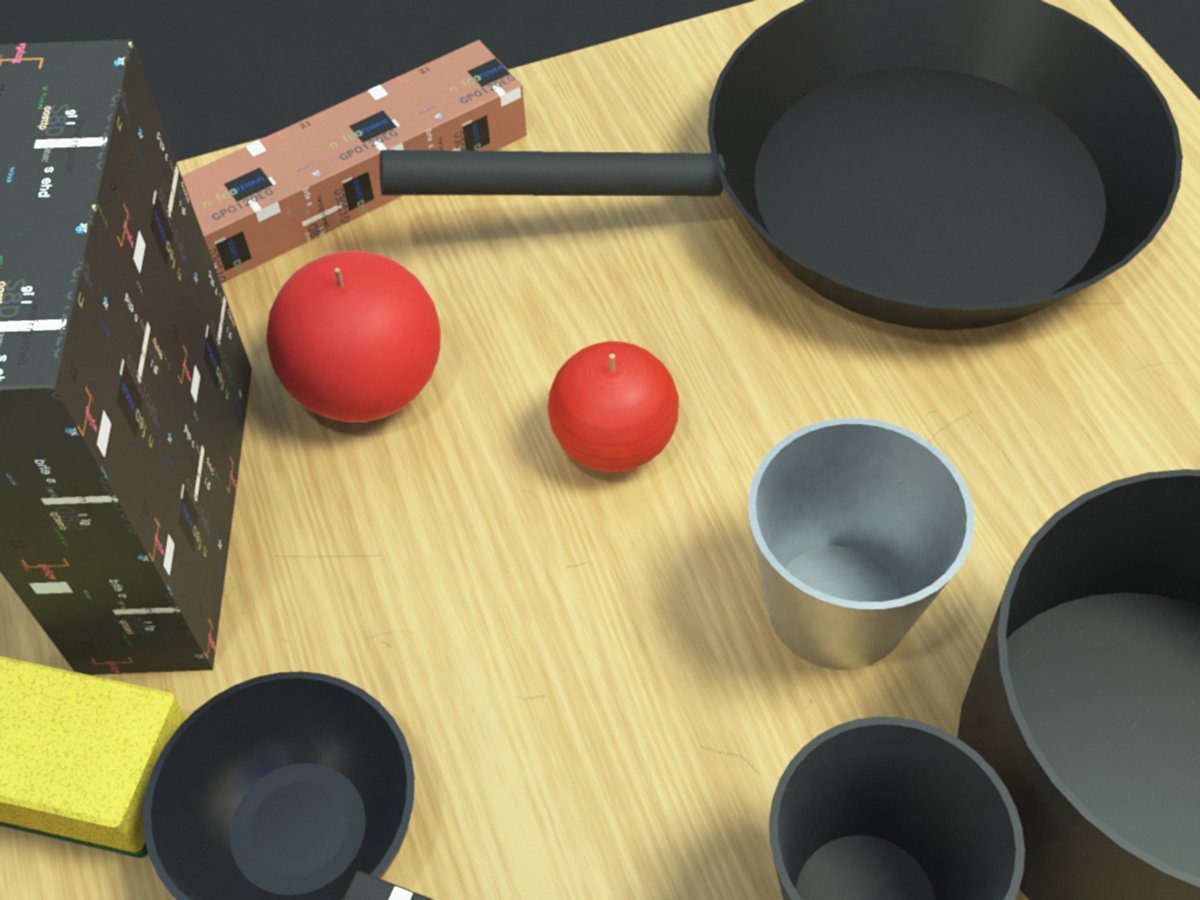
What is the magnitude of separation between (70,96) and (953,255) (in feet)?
1.431

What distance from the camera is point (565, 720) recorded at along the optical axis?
616 millimetres

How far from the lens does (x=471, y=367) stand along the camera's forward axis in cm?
72.2

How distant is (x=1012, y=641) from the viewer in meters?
0.627

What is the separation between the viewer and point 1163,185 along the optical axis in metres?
0.728

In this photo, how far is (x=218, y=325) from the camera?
662 mm

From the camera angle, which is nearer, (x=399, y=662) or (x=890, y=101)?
(x=399, y=662)

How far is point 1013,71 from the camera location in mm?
815

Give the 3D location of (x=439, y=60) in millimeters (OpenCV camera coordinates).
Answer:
(-88, -213, 793)

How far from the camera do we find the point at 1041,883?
21.67 inches

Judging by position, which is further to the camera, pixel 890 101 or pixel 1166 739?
pixel 890 101

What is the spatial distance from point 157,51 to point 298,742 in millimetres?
1376

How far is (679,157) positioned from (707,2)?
44.88 inches

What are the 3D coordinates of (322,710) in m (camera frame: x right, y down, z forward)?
(-0.114, 0.107, 0.596)

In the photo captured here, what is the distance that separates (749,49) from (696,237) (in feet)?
0.361

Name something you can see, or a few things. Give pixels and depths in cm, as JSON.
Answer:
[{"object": "cup", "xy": [855, 537], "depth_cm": 64.9}, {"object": "box", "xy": [110, 370], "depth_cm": 51.3}]

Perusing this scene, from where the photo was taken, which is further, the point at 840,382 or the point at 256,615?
the point at 840,382

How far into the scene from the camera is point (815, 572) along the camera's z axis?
0.648 m
